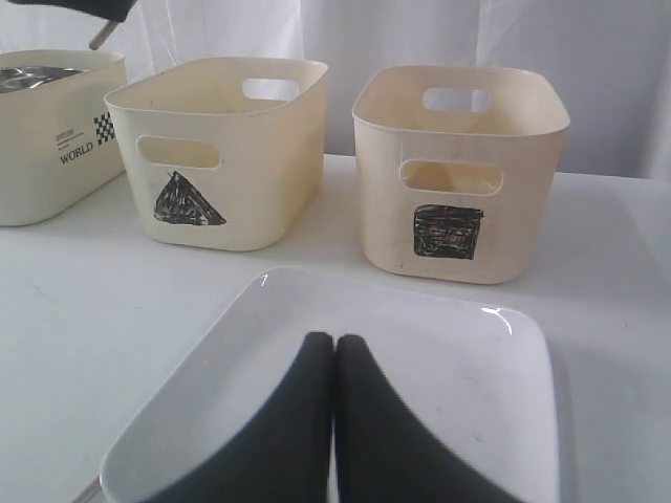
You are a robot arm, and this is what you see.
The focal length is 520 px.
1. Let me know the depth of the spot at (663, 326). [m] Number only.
0.403
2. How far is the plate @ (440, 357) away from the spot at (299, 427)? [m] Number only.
0.312
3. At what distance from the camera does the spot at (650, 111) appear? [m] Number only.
0.681
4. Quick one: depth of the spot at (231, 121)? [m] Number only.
0.434
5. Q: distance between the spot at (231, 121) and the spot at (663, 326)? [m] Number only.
0.380
